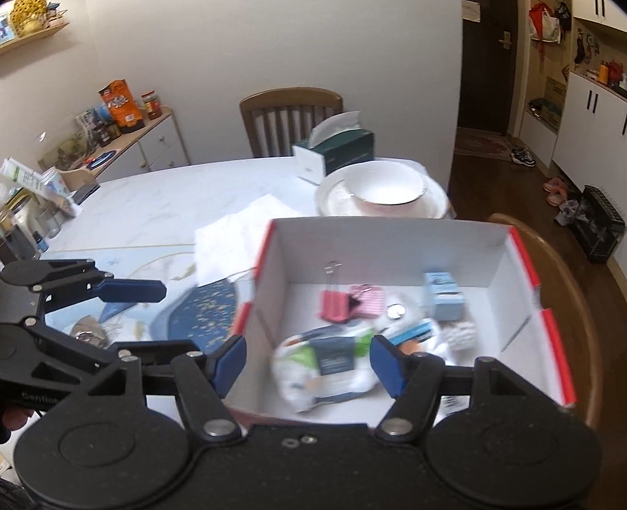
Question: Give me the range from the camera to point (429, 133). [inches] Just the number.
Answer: 47.1

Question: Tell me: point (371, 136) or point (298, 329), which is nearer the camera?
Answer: point (298, 329)

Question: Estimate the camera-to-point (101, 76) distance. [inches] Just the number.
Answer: 40.4

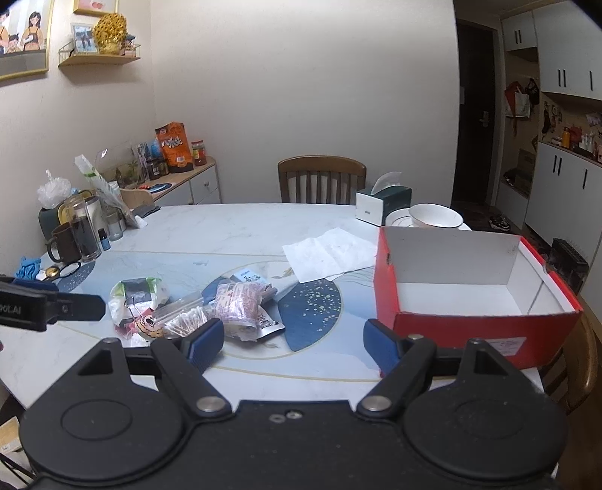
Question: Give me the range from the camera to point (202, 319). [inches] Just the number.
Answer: 14.5

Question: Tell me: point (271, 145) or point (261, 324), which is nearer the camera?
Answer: point (261, 324)

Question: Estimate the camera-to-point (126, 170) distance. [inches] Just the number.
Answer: 41.2

